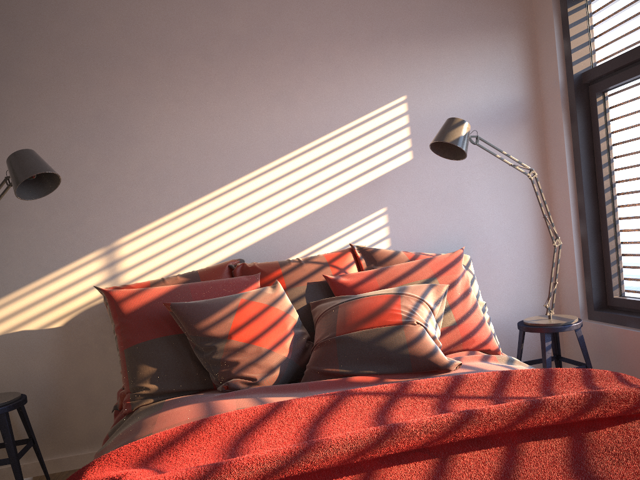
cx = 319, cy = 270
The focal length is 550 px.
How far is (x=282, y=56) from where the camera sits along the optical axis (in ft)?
10.3

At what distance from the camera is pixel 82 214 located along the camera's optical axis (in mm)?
2967

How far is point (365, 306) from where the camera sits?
92.4 inches

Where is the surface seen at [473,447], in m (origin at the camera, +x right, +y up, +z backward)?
(0.36, -0.42, -1.31)

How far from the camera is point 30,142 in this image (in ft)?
9.54

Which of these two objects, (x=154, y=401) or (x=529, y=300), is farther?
(x=529, y=300)

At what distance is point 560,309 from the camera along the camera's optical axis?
138 inches

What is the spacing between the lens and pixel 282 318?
8.11 feet

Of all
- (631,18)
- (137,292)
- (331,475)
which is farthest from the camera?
(631,18)

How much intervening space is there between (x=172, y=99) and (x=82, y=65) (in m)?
0.49

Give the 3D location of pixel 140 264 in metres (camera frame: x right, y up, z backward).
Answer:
(-0.98, 0.04, -3.03)

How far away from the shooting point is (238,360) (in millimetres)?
2232

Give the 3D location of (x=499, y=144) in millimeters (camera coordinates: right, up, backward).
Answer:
(1099, 775, -3395)

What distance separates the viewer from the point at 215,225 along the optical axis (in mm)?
3099

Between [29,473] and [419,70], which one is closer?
[29,473]

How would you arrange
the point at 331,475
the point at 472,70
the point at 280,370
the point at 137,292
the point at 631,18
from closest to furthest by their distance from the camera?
the point at 331,475 < the point at 280,370 < the point at 137,292 < the point at 631,18 < the point at 472,70

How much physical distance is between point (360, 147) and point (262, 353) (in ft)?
4.97

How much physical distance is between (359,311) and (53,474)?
194cm

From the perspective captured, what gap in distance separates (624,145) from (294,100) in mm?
1843

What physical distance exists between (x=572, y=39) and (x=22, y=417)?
11.9 feet

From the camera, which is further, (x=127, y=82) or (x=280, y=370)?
(x=127, y=82)

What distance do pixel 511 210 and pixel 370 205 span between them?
2.97 ft

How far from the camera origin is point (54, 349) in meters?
2.96
